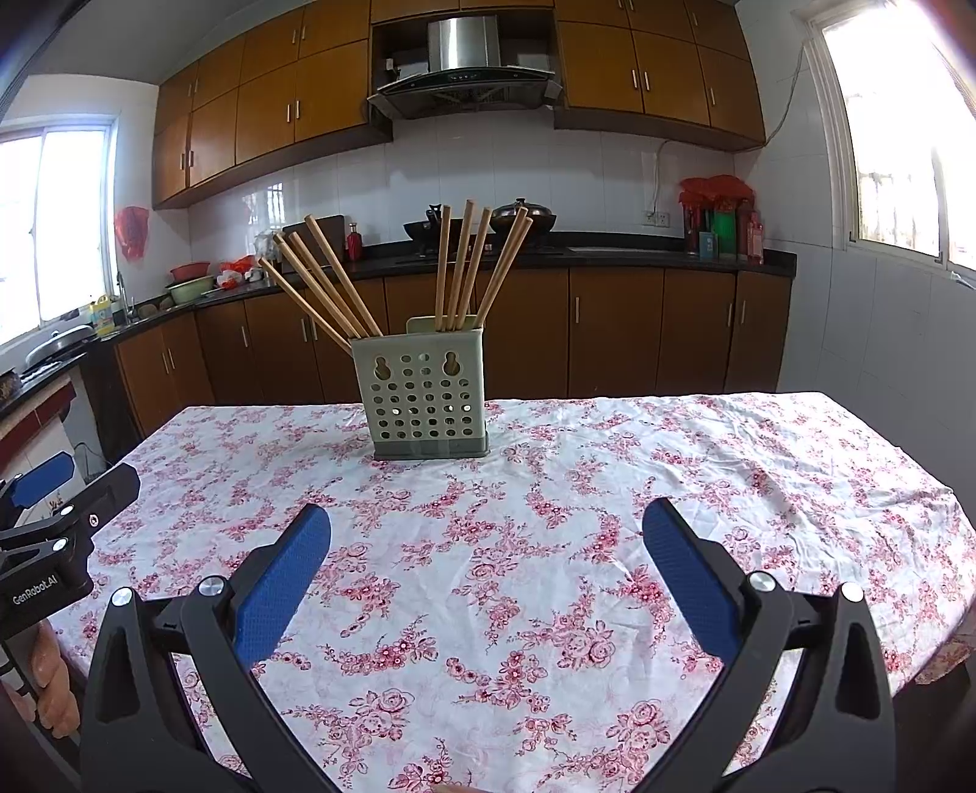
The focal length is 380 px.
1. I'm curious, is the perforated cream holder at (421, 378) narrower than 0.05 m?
no
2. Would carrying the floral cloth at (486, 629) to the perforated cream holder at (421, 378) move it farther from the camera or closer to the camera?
farther
